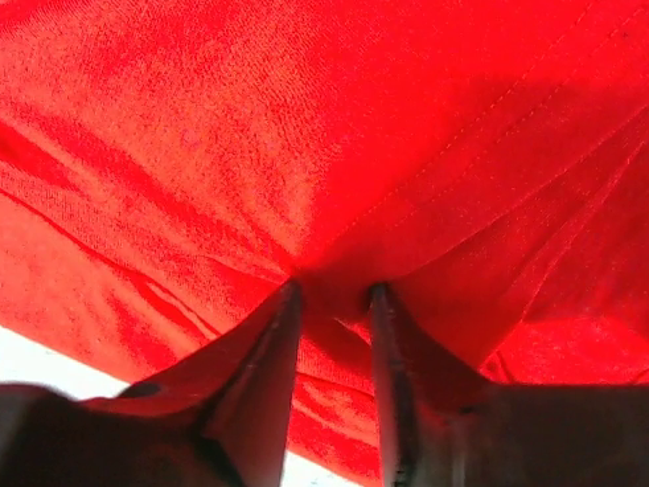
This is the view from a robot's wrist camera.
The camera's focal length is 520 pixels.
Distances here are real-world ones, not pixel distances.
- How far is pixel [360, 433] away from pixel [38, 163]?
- 124 mm
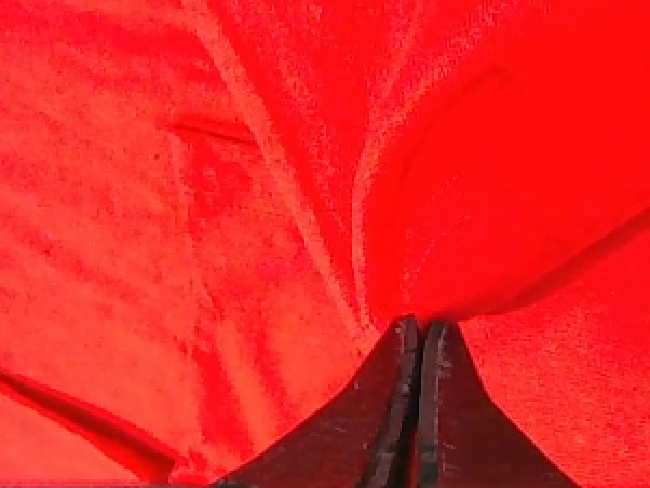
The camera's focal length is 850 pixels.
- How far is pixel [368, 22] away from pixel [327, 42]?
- 11 mm
